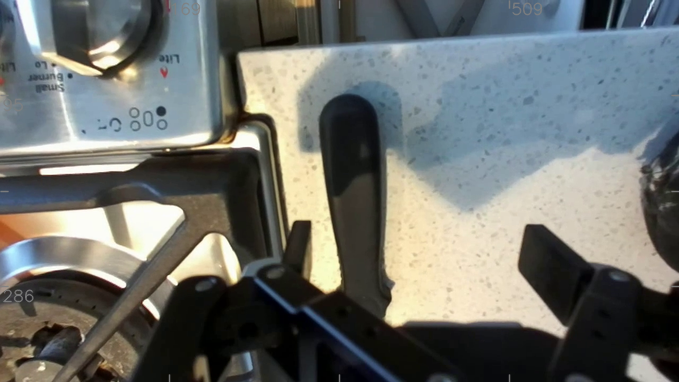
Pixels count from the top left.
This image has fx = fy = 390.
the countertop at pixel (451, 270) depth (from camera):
24.3 centimetres
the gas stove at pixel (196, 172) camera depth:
17.6 centimetres
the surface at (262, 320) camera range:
11.4 centimetres
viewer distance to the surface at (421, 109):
20.1 centimetres
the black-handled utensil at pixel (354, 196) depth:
19.8 centimetres
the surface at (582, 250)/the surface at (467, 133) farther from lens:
the surface at (582, 250)
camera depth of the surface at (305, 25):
24.7 centimetres
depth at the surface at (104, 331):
19.9 centimetres
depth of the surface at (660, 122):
20.8 centimetres
